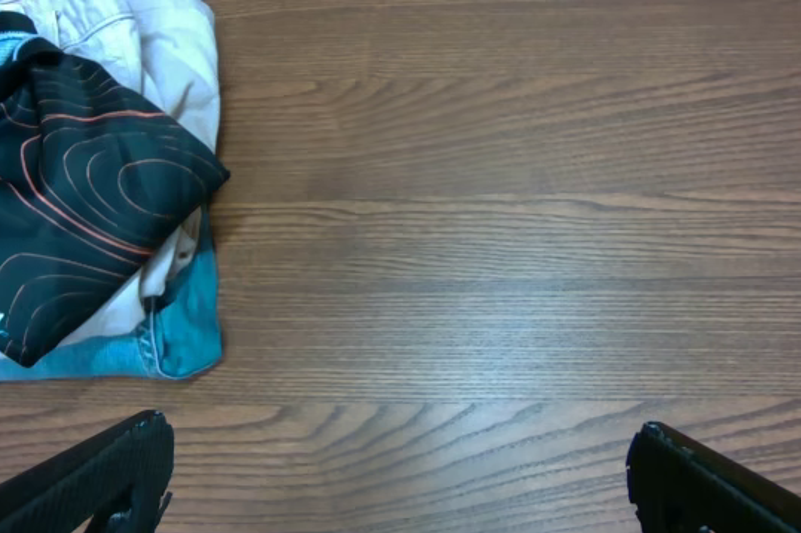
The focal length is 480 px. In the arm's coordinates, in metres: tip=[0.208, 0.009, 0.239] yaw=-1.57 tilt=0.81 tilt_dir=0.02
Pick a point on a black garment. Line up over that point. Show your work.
Black garment: pixel (70, 175)
Spot straight below the gripper: (406, 445)
Gap right in the image ≈ -0.184 m
Gap up in the image ≈ 0.134 m
Image right, in the arm's axes = (cos(yaw), sin(yaw)) = (cos(-1.57), sin(-1.57)) = (0.001, -1.000)
Image up, in the arm's axes = (-sin(yaw), cos(yaw)) = (1.000, 0.001)
Move = gap right × image right + gap up × image up = -0.184 × (0.001, -1.000) + 0.134 × (1.000, 0.001) = (0.134, 0.184) m
New position = tip + move = (0.208, 0.009) + (0.134, 0.184) = (0.342, 0.193) m
Length of the move = √(0.134² + 0.184²) = 0.228 m
Already lined up (within 0.02 m)? 0.228 ≥ 0.02, so no
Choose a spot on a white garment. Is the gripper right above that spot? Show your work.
White garment: pixel (176, 54)
Spot straight below the gripper: (406, 445)
Gap right in the image ≈ -0.184 m
Gap up in the image ≈ 0.284 m
Image right, in the arm's axes = (cos(yaw), sin(yaw)) = (cos(-1.57), sin(-1.57)) = (0.001, -1.000)
Image up, in the arm's axes = (-sin(yaw), cos(yaw)) = (1.000, 0.001)
Move = gap right × image right + gap up × image up = -0.184 × (0.001, -1.000) + 0.284 × (1.000, 0.001) = (0.284, 0.184) m
New position = tip + move = (0.208, 0.009) + (0.284, 0.184) = (0.492, 0.193) m
Length of the move = √(0.284² + 0.184²) = 0.338 m
Lined up (within 0.02 m)? 0.338 ≥ 0.02, so no
